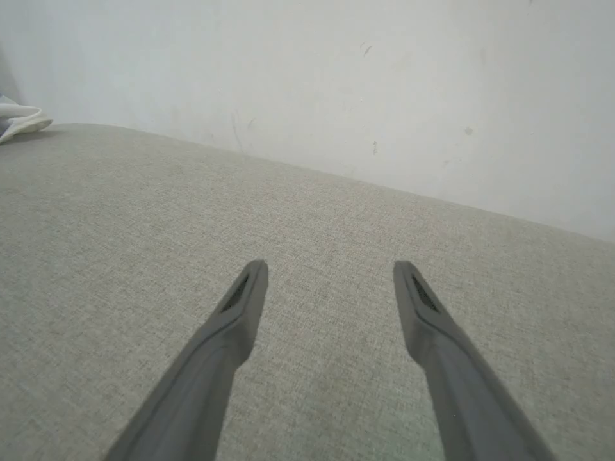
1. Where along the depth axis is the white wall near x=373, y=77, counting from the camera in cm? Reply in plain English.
The distance between the camera and the white wall near x=373, y=77 comes out to 44.6 cm.
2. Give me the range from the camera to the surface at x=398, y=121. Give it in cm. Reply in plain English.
Measured from the camera, the surface at x=398, y=121 is 45.4 cm away.
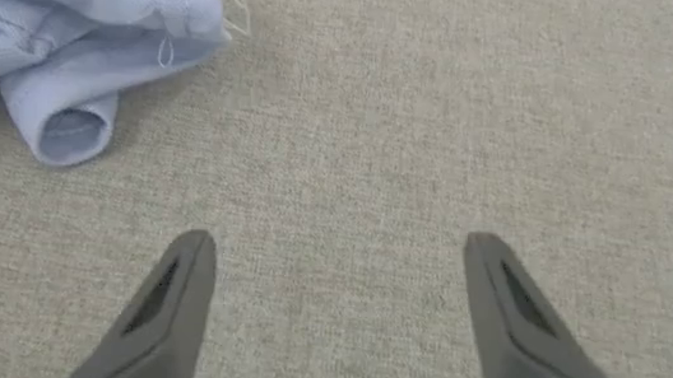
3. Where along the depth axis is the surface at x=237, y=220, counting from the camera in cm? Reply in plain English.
The distance between the camera and the surface at x=237, y=220 comes out to 18.6 cm.
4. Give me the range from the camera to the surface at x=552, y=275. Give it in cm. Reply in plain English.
Measured from the camera, the surface at x=552, y=275 is 19.2 cm away.
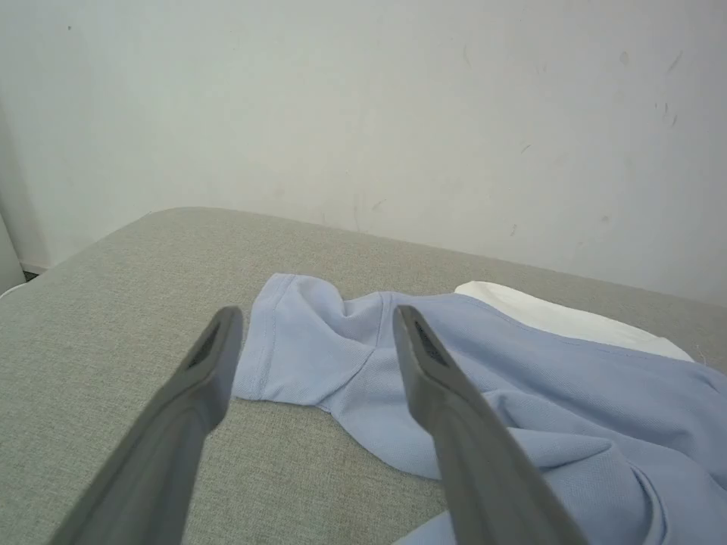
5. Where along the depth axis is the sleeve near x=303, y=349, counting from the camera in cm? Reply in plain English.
The distance between the camera and the sleeve near x=303, y=349 comes out to 26.1 cm.
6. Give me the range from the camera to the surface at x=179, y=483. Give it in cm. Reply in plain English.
Measured from the camera, the surface at x=179, y=483 is 6.2 cm away.
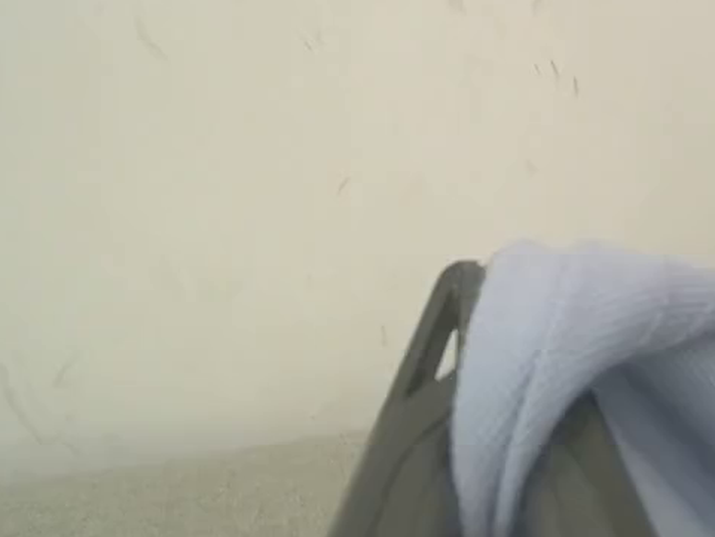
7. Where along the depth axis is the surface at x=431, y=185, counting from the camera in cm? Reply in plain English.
The distance between the camera and the surface at x=431, y=185 comes out to 54.8 cm.
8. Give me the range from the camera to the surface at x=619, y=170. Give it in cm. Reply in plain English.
Measured from the camera, the surface at x=619, y=170 is 55.8 cm away.
